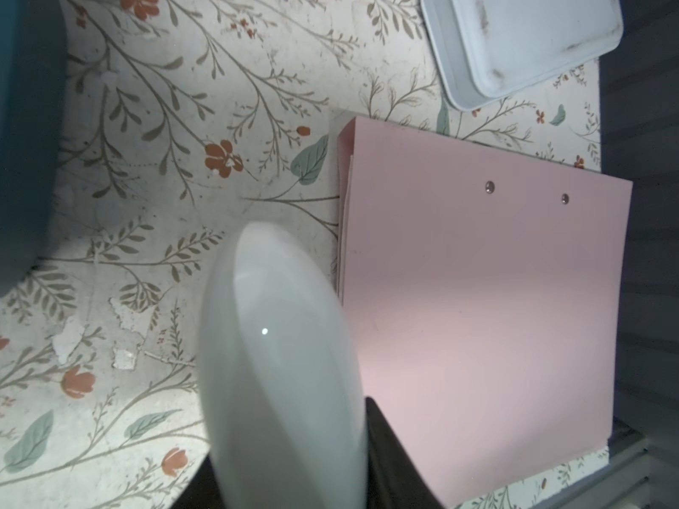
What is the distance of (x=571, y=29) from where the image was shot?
0.238m

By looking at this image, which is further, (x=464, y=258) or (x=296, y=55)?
(x=464, y=258)

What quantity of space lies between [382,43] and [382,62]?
1.2 cm

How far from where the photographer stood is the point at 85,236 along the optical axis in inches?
4.54

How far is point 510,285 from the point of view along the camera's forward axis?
0.753 ft

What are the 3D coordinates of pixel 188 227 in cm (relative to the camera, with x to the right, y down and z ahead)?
(-7.6, -1.2, 13.5)

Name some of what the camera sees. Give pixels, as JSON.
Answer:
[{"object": "teal storage box", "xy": [16, 132]}, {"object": "glossy white mouse", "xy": [280, 373]}]

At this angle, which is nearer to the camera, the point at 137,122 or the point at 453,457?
the point at 137,122

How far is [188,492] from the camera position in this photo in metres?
0.059

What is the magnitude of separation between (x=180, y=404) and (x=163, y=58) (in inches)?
6.25

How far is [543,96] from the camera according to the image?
27.6 cm

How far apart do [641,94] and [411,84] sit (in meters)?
0.347

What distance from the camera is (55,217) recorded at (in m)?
0.110

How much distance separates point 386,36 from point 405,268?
0.475 ft

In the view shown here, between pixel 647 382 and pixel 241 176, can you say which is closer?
pixel 241 176

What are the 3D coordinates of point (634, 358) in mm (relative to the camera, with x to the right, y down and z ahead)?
(352, 117, 385)

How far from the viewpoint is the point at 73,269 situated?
11.3 centimetres

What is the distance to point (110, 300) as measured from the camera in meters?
0.120
